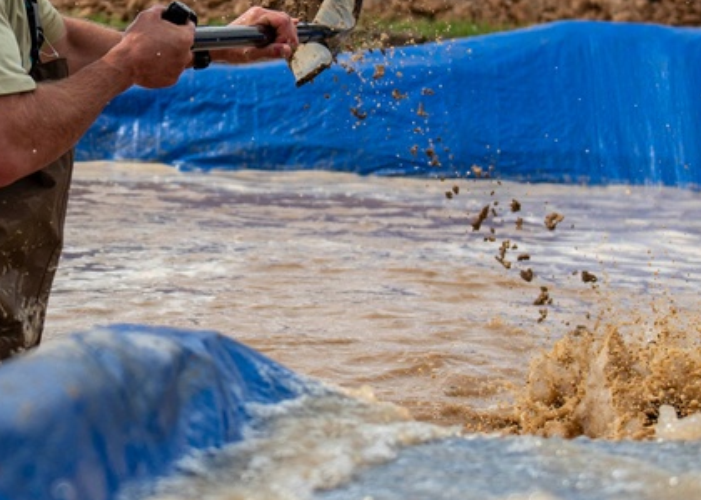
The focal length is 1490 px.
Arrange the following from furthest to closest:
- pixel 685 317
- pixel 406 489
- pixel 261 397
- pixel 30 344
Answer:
pixel 685 317 → pixel 30 344 → pixel 261 397 → pixel 406 489

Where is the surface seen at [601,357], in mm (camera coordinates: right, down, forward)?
(592, 254, 3603)

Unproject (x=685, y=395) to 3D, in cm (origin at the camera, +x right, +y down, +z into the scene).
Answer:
(76, 33, 351)

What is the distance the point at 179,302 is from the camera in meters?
5.86

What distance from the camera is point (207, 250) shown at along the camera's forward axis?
707 cm

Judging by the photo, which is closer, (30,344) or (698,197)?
(30,344)

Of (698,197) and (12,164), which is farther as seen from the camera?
(698,197)

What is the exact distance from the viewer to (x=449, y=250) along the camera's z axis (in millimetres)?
7357

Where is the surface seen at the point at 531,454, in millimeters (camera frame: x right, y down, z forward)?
(255, 289, 2151)

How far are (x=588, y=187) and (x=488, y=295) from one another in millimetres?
4023

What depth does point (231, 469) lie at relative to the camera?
6.49 feet

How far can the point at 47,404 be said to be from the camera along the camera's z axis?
5.49 ft

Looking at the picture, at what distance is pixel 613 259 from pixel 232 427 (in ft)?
17.2

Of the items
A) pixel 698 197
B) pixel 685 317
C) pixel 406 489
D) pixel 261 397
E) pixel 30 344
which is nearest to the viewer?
pixel 406 489

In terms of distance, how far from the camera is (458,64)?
33.6 feet

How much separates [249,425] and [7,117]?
2.25 ft

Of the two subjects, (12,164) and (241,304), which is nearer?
(12,164)

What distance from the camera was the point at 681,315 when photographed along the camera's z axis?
18.9 feet

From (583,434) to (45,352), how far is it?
6.67ft

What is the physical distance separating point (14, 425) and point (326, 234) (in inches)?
242

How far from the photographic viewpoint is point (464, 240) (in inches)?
302

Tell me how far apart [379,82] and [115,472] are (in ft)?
27.6

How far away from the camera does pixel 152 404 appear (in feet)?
6.30
